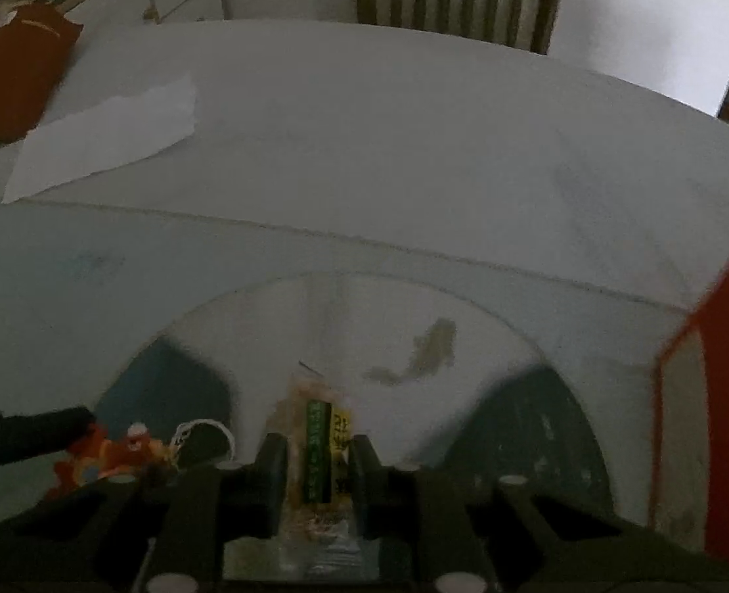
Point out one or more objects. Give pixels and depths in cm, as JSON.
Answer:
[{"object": "brown bag", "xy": [1, 80], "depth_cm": 35.7}]

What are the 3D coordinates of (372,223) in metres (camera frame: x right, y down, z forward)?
(0.005, -0.040, 0.270)

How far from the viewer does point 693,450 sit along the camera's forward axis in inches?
6.19

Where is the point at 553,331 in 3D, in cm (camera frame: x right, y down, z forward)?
(9.4, 1.6, 23.0)

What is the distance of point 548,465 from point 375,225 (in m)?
0.154

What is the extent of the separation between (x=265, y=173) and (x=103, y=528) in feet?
0.858

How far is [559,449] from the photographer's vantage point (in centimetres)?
19.4

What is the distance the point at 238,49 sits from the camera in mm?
410

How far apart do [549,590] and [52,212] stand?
1.127 feet

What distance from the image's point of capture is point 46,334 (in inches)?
8.80

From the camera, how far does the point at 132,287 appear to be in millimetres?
243

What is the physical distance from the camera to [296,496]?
124mm

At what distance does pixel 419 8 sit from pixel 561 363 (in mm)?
1005

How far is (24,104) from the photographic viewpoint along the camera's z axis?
0.361 metres

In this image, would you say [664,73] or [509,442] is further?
[664,73]

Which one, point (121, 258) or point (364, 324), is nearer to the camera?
point (364, 324)

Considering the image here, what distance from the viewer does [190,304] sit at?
0.236 metres

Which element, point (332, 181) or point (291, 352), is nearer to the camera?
point (291, 352)
